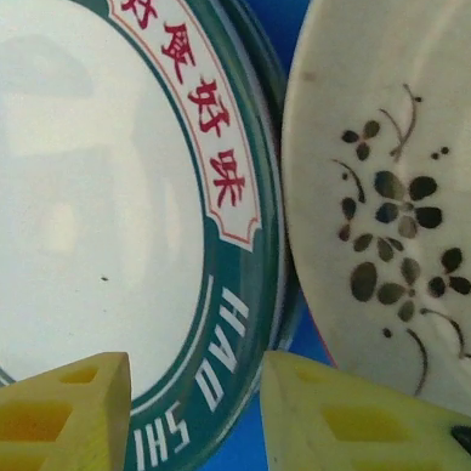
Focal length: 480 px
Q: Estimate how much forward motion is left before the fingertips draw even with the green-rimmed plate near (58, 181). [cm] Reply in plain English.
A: Moving straight along its axis, the tool tip reaches the level of the green-rimmed plate near (58, 181) after 6.5 cm.
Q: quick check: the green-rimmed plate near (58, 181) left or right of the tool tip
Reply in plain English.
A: With the gripper as reference, the green-rimmed plate near (58, 181) sits to the left.
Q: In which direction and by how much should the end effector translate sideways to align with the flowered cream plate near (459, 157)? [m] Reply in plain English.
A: Lining my fingers up with the flowered cream plate near (459, 157) takes a sideways move of 0.047 m to the right.
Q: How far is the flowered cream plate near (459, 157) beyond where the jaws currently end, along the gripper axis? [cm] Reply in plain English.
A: The fingertips would draw level with the flowered cream plate near (459, 157) after a forward move of 1.1 cm.
